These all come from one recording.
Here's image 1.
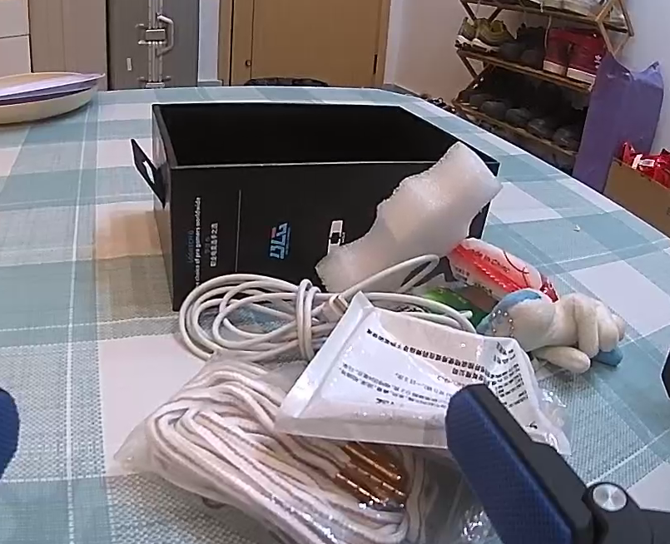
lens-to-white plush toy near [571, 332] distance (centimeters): 22.9
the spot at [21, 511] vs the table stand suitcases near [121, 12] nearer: spot at [21, 511]
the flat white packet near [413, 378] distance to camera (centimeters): 16.3
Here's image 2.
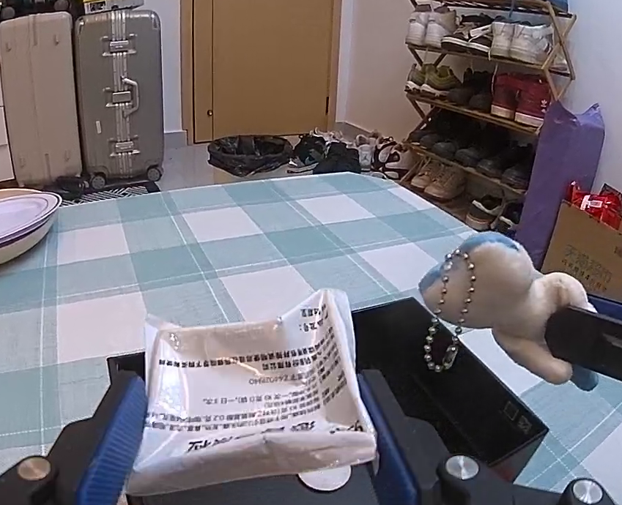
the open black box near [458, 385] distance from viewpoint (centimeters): 22.7
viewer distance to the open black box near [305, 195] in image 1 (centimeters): 23.2
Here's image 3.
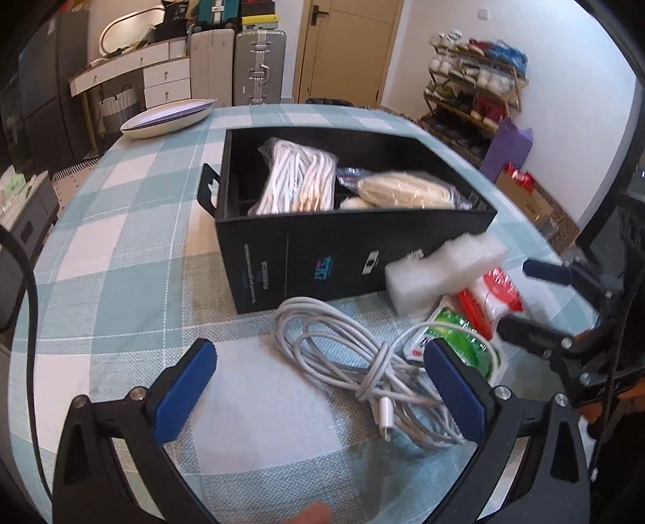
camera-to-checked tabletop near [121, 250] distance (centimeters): 16.3
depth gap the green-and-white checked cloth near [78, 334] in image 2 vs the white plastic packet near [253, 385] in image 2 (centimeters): 18.2
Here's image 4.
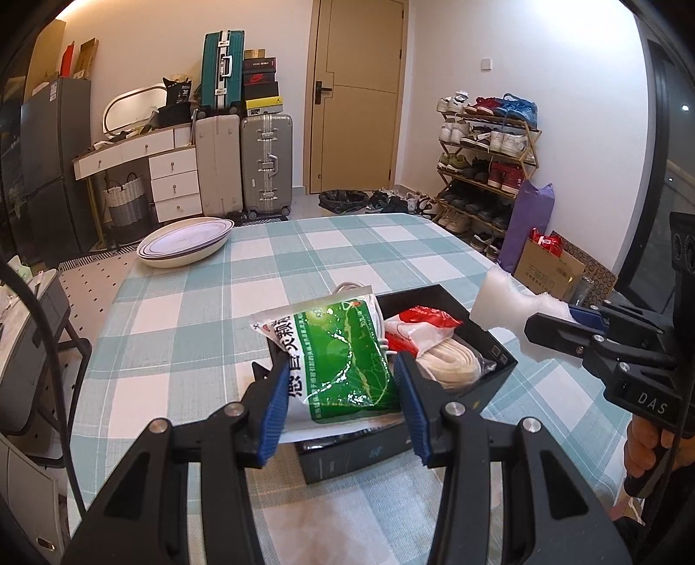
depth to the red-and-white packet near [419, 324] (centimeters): 21.0
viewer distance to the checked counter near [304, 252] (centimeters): 46.1
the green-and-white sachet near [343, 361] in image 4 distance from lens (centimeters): 11.5
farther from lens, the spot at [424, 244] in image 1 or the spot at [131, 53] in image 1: spot at [131, 53] in image 1
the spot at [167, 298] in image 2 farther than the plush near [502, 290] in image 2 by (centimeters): 24.1
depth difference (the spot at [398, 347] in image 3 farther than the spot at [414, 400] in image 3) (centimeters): 3.9
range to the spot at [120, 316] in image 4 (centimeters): 27.9
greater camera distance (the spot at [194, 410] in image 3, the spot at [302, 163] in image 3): spot at [302, 163] in image 3
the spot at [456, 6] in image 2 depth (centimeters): 151.5
